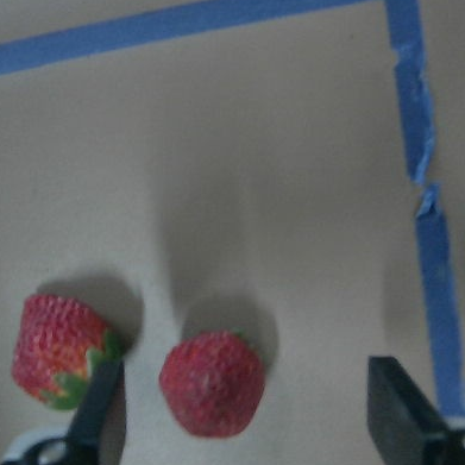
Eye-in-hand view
forward gap from the fingertips along the gripper's pointing direction to the blue tape at (440, 291): 1.4 cm
the blue tape at (440, 291) lateral displacement from the jaws: right by 6.1 cm
